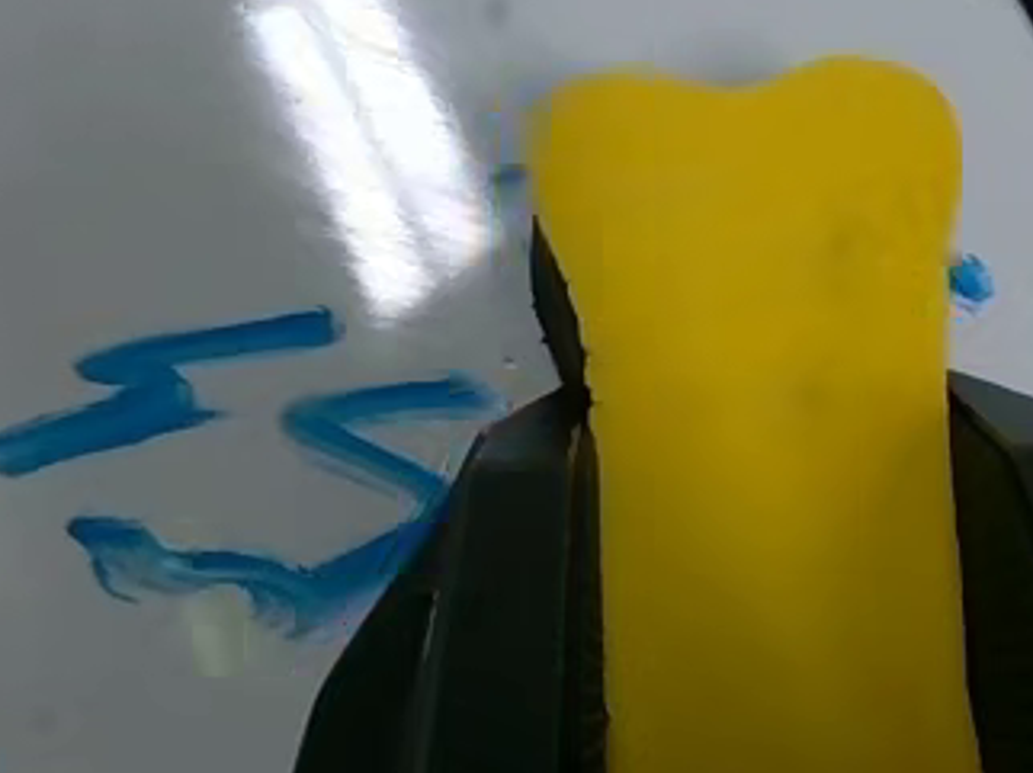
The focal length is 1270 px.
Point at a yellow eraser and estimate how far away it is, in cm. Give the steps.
Location: (742, 235)
Opposite edges: (601, 555), (954, 534)
Size in the image = sqrt((954 - 601)**2 + (555 - 534)**2) = 354 px
Actual size ~ 2.4 cm
Distance from the camera = focal length * actual size / size in the image = 1270 * 2.4 / 354 = 8.6 cm
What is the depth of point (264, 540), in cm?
9.8
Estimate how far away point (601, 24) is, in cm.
10.8
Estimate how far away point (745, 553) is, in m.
0.082
